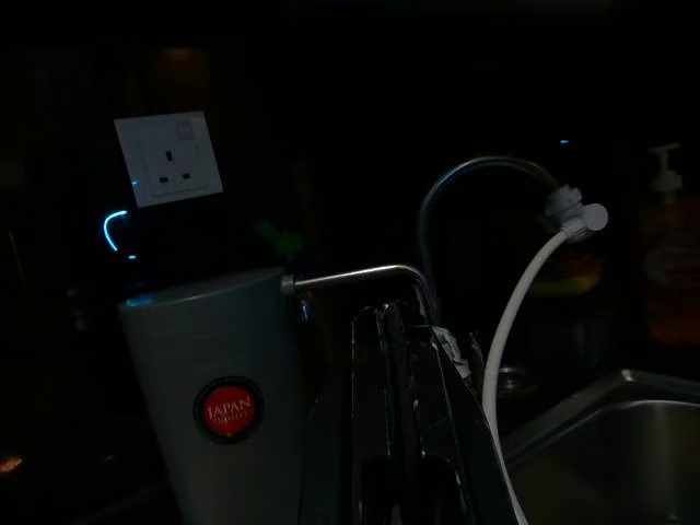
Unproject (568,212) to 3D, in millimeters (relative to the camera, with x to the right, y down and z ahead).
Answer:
(226, -46, 467)

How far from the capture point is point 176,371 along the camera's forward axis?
29.6 centimetres

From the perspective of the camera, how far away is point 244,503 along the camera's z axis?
31.4 cm

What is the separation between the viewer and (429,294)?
333 millimetres

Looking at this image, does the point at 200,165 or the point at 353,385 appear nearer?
the point at 353,385

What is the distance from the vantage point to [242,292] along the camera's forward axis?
30.8cm

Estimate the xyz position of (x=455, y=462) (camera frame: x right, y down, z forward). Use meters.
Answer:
(0.015, 0.029, 0.063)

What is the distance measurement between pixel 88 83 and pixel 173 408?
11.53 inches

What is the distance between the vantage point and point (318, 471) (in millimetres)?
63

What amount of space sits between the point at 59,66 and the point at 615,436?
69.8cm

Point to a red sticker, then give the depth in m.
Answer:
(230,411), 0.302 m

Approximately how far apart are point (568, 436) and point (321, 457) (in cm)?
53.9

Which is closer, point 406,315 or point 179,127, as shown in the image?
point 406,315

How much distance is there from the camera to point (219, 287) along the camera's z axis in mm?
314

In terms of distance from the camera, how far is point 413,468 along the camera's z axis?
0.212 feet

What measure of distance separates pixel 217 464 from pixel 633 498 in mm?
510

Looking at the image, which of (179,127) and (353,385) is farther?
(179,127)

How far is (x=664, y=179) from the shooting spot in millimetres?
590
